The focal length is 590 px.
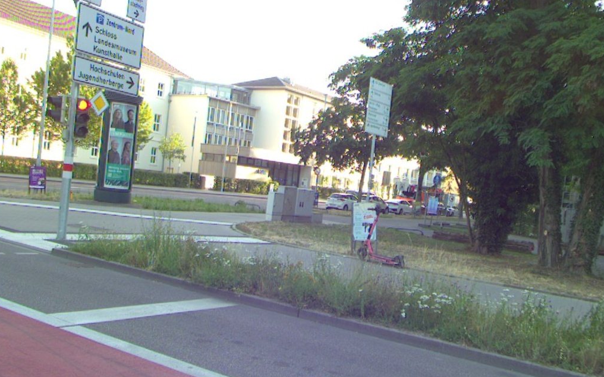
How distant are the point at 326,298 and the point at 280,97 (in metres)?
71.9

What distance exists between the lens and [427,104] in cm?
2005

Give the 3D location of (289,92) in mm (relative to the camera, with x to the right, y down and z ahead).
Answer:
(-1817, -12378, 78874)

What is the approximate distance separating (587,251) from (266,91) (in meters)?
67.1

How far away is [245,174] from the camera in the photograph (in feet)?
215

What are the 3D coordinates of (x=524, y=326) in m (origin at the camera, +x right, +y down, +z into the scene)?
(2.72, 1.63, 7.26)

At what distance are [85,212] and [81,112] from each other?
101 feet

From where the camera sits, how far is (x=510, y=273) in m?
13.9

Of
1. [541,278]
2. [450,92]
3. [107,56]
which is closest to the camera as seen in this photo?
[107,56]

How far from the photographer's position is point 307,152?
3798 cm

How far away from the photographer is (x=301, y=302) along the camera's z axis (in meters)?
8.22

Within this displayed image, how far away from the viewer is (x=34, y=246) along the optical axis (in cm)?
1150

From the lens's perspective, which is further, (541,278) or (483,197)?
(483,197)

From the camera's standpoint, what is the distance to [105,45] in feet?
41.5

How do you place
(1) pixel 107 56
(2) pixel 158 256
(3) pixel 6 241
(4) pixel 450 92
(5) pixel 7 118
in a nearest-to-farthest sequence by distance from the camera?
(2) pixel 158 256 → (3) pixel 6 241 → (1) pixel 107 56 → (4) pixel 450 92 → (5) pixel 7 118

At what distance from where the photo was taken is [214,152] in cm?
6635

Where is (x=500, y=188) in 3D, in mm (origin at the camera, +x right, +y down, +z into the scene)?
(6779, 3, 20312)

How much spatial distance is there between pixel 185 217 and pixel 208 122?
178 feet

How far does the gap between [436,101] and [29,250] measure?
15.2 metres

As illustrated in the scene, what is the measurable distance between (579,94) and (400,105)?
293 inches

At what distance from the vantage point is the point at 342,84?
42030 millimetres

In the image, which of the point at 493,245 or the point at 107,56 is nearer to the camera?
the point at 107,56

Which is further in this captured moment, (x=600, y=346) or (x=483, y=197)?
(x=483, y=197)
